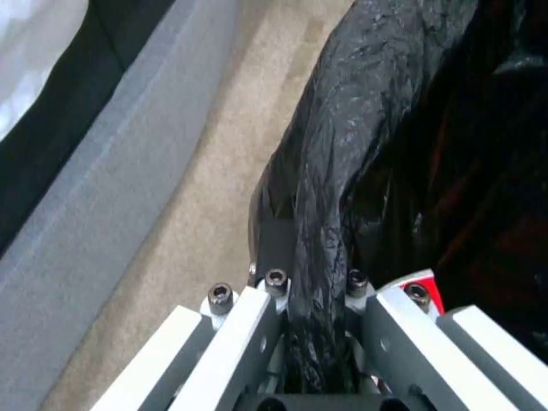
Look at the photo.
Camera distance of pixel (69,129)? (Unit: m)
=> 0.33 m.
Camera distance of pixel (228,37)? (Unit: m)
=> 0.66 m.
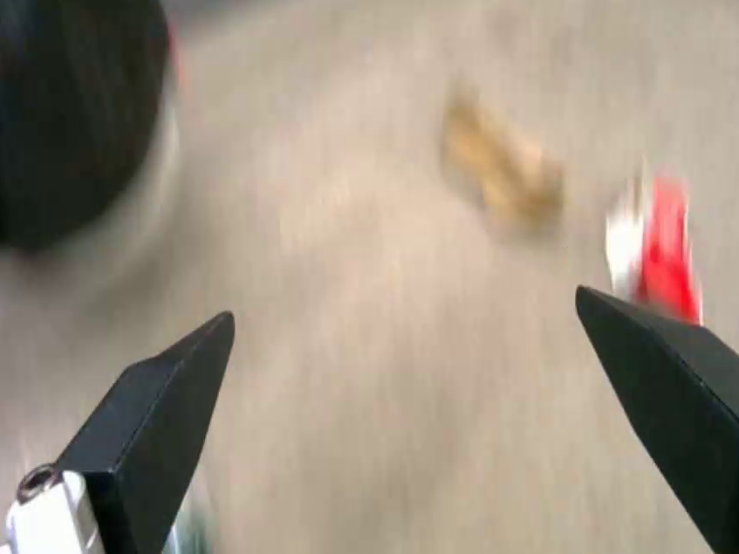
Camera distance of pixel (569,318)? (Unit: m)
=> 0.41 m.
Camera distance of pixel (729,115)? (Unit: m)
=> 0.54 m.
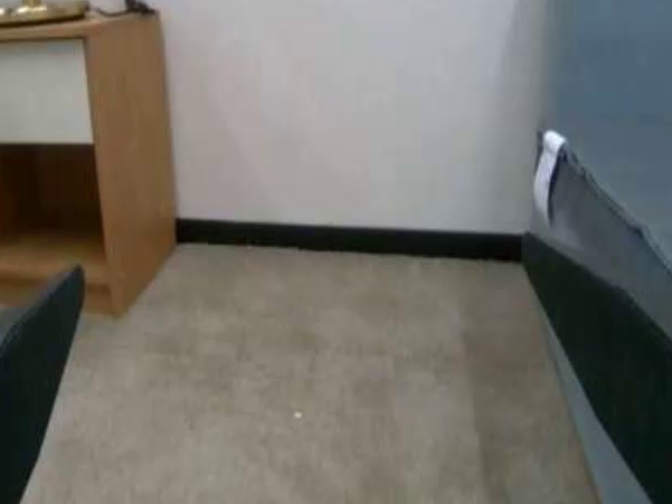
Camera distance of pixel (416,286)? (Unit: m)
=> 1.18 m.
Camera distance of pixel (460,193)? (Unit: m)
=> 1.24 m.
